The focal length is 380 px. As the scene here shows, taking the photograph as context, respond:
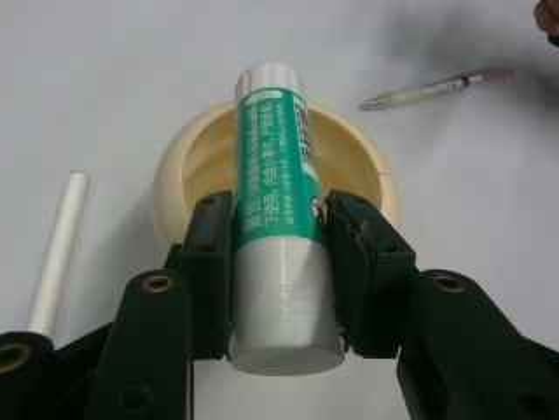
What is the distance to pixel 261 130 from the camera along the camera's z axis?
0.12 m

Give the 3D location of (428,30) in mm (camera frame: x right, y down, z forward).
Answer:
(138, -168, 367)

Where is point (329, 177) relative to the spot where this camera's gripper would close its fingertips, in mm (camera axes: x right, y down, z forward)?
(25, -24, 76)

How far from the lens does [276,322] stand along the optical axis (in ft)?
0.27

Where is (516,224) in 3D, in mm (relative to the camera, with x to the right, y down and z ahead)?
(167, 11, 285)

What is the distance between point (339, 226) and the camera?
0.09 meters

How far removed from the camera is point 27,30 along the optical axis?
28.7 centimetres

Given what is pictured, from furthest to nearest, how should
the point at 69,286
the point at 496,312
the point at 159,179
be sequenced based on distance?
the point at 69,286 → the point at 159,179 → the point at 496,312

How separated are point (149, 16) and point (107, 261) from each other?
22.0cm

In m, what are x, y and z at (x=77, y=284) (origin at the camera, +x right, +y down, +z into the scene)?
(-0.117, 0.043, 0.209)

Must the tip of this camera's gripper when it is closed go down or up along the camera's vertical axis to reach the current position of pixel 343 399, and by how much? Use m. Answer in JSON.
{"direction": "down", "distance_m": 0.095}

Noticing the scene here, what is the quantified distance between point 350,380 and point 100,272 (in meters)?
0.15

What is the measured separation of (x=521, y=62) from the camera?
36.9 centimetres

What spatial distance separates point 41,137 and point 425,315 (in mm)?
269

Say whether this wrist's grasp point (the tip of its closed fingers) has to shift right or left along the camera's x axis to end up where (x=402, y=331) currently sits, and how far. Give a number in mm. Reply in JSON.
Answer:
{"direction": "right", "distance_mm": 26}

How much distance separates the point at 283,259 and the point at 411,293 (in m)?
0.03

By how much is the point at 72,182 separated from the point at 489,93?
1.119ft

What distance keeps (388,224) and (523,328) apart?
0.22m

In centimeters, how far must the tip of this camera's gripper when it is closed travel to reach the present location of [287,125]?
3.5

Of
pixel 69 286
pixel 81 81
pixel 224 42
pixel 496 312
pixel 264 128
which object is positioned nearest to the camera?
pixel 496 312

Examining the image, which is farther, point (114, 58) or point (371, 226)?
point (114, 58)

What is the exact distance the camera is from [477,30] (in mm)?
379

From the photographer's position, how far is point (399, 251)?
77 millimetres

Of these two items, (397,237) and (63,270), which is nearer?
(397,237)

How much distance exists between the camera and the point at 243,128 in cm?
12.4

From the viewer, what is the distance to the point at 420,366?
71 millimetres

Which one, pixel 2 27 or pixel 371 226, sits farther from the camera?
pixel 2 27
